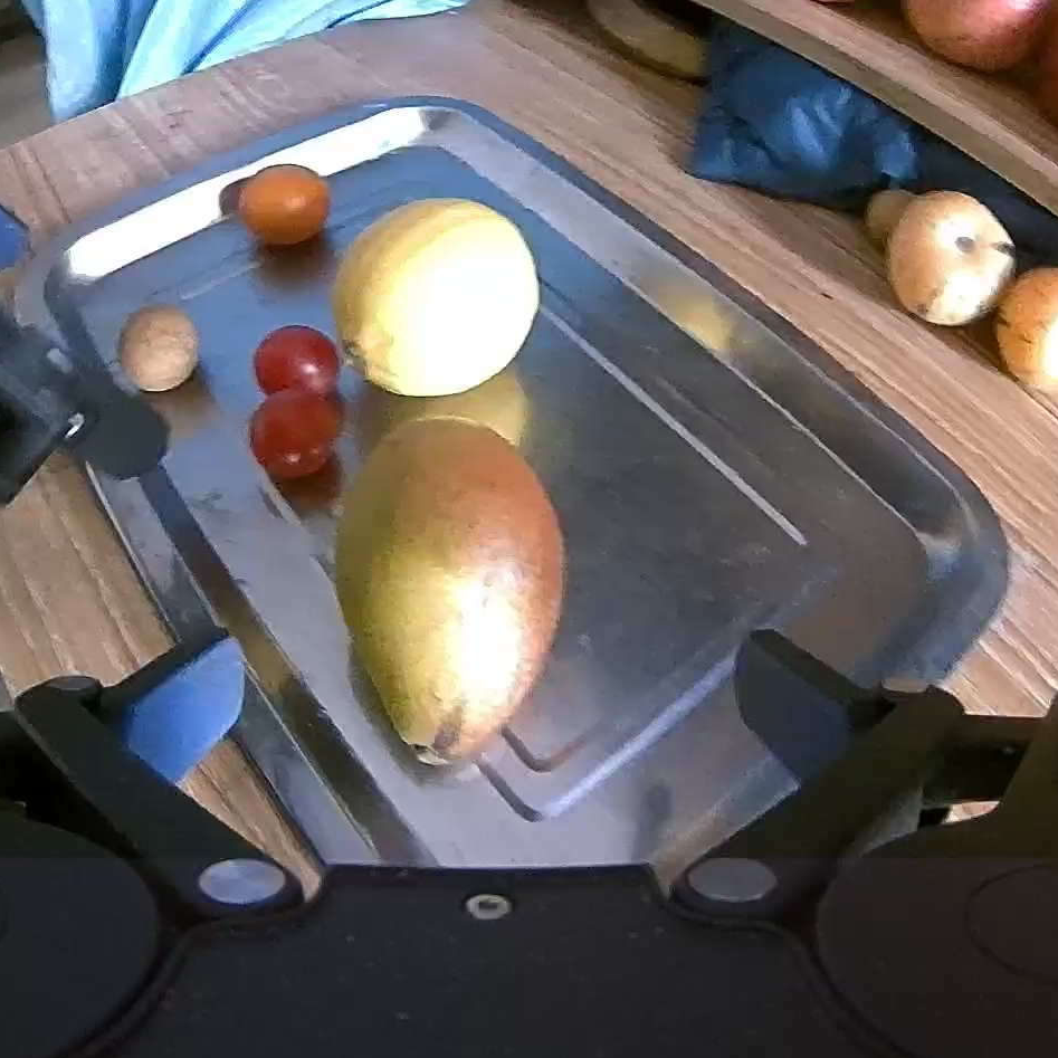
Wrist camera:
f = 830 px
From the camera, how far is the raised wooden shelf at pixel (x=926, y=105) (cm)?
26.9 cm.
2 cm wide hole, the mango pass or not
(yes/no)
No.
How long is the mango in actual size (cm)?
7.3 cm.
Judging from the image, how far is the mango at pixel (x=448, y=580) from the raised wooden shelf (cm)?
25.8 cm.
